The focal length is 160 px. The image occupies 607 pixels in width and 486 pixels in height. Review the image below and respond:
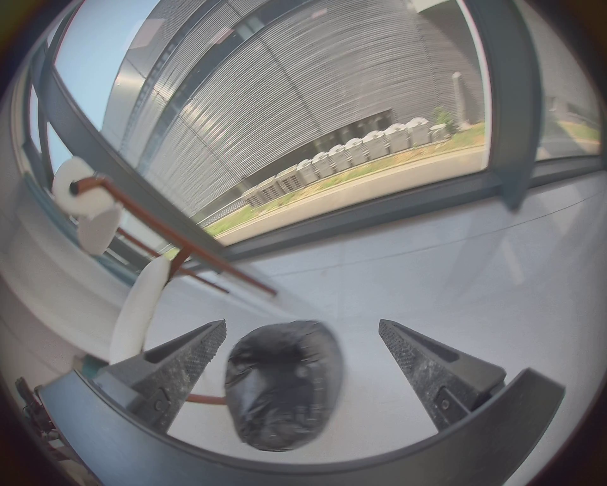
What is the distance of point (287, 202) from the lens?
71.6 cm

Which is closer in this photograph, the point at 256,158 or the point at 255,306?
the point at 256,158

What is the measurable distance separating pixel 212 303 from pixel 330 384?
87.6cm

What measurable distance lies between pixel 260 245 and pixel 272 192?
0.282 m

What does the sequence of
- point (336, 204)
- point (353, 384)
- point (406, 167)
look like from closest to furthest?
point (353, 384) < point (406, 167) < point (336, 204)

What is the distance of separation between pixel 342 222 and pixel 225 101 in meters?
0.582

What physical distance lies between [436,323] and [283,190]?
701 mm

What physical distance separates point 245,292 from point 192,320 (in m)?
0.499

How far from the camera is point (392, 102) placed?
328 mm

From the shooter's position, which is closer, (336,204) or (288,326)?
(288,326)

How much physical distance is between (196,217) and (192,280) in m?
0.615

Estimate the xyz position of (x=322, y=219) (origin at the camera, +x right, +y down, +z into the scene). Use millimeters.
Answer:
(83, -102, 691)

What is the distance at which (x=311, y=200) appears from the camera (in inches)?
26.08

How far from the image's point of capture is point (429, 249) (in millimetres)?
434

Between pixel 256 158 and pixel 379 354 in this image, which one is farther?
pixel 256 158

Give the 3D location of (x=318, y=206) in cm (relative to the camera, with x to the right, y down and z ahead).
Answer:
(6.8, -15.7, 68.8)

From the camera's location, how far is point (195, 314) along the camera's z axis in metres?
0.875

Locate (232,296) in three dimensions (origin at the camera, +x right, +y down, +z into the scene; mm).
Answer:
(-367, 273, 797)

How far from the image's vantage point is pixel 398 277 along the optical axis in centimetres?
44.8

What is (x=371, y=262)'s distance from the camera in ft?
1.713

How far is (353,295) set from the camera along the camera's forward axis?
493mm

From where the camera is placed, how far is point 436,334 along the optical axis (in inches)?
12.10

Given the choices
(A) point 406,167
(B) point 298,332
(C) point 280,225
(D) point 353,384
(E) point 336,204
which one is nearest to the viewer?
(B) point 298,332
